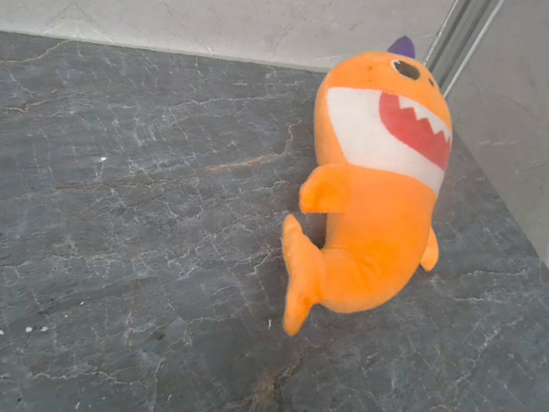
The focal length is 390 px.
Question: What's the depth to the shark at <373, 224> in millimeters? A rough figure will do.
Answer: 245

Question: In three-dimensional space, how far apart are the shark at <373, 224> and the spot at <100, 57> in millimeters? A rough figure will do.
Answer: 310

Question: Check: the spot at <210, 149> nearer than 200 mm to camera? Reply YES or NO.
Answer: NO

Question: What's the range from the camera to the spot at <326, 388> in millimeters? A rough figure will do.
Answer: 228

Question: The spot at <18, 175> is less than 400 mm from camera, true? Reply YES or NO.
Answer: YES

